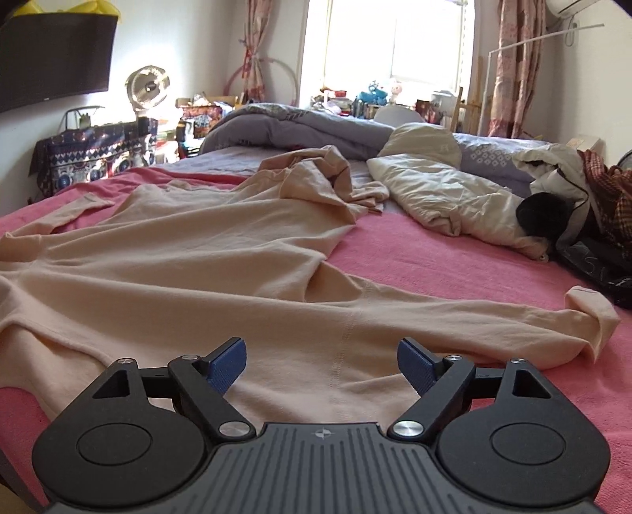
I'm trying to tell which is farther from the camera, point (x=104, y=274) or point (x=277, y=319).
point (x=104, y=274)
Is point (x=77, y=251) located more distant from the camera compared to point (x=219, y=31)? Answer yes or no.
no
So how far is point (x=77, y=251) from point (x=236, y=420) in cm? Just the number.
31.1
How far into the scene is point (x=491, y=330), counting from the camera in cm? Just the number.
19.9
